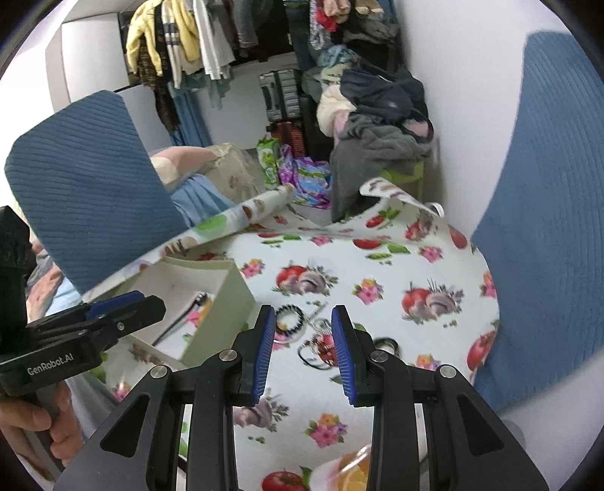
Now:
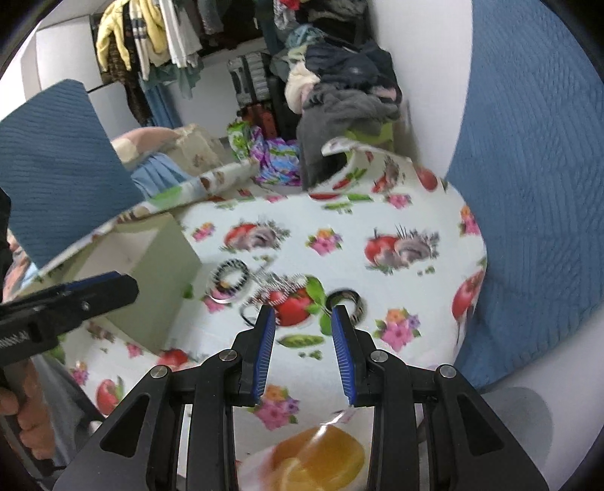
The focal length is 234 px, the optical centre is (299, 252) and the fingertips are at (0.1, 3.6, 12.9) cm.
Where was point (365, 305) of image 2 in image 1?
[401, 351]
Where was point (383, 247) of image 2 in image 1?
[417, 300]
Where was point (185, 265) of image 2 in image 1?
[243, 305]
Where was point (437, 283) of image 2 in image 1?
[458, 335]
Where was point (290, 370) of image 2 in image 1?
[342, 402]
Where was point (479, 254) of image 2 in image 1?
[494, 316]
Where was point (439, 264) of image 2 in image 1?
[461, 318]
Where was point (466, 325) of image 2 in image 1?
[477, 374]
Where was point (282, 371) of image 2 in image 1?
[336, 403]
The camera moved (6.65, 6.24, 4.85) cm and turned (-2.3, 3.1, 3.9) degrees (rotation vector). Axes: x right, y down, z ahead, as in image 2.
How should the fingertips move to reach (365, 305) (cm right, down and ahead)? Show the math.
Match in image 1: (401, 351)
Lens distortion: too large to triangulate
Estimated depth: about 27.7 cm
Right of the camera: about 8.2 cm
Down from the camera: about 6.5 cm
From the fingertips = (right, down, depth) - fingertips = (8.2, 6.5, 27.7) - (0.1, 3.6, 12.9) = (8.1, 2.9, 14.8) cm
If I closed now, would that point be between the fingertips? no
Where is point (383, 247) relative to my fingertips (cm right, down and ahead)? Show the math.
Match in image 1: (417, 300)
Lens distortion: too large to triangulate
Estimated depth: about 33.3 cm
Right of the camera: about 12.6 cm
Down from the camera: about -0.7 cm
From the fingertips = (right, down, depth) - fingertips = (12.6, -0.7, 33.3) - (0.1, 3.6, 12.9) = (12.5, -4.3, 20.4) cm
If I closed now, would that point be between the fingertips? no
